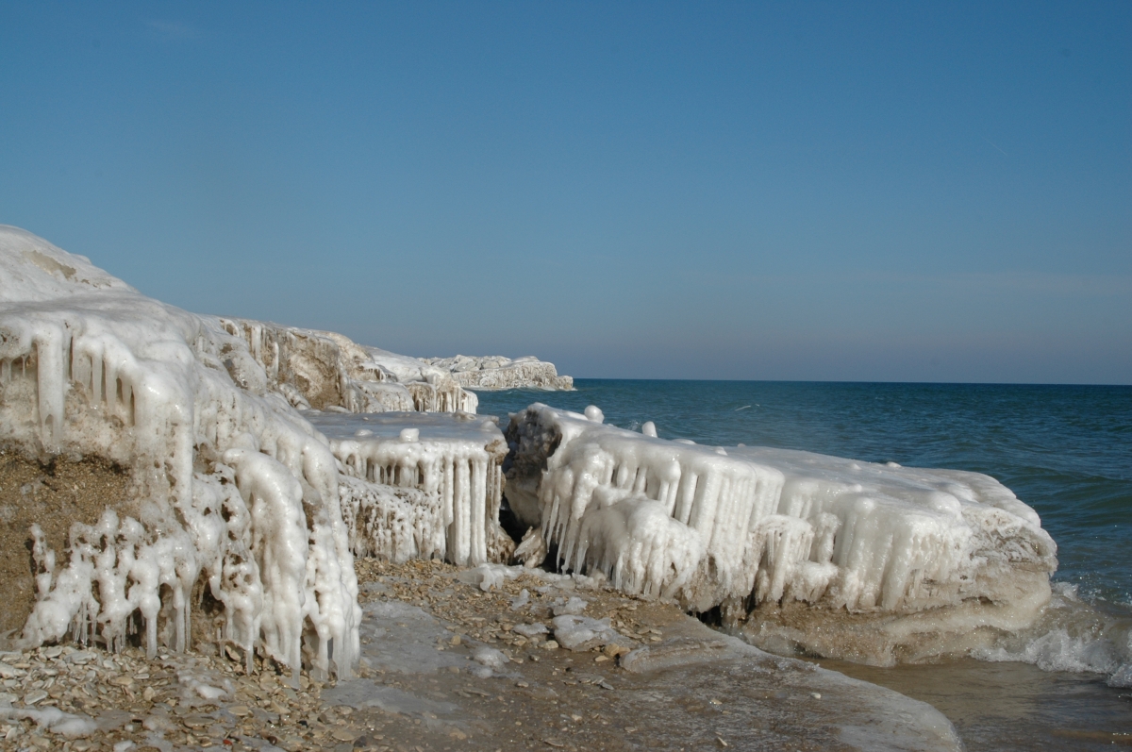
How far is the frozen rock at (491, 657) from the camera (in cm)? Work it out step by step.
Edges: (474, 650), (507, 662)
Physical size ≈ 28.0 cm
Size in pixels = √((507 - 474)² + (662 - 650)²) = 35 px
Focal length ≈ 830 px
Depth = focal length × physical size / size in pixels = 830 × 28.0 / 35 = 664.0 cm
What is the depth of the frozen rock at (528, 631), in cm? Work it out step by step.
Edges: (513, 631), (547, 628)
Physical size ≈ 31.0 cm
Size in pixels = √((547 - 513)² + (631 - 628)²) = 34 px
Depth = focal length × physical size / size in pixels = 830 × 31.0 / 34 = 756.8 cm
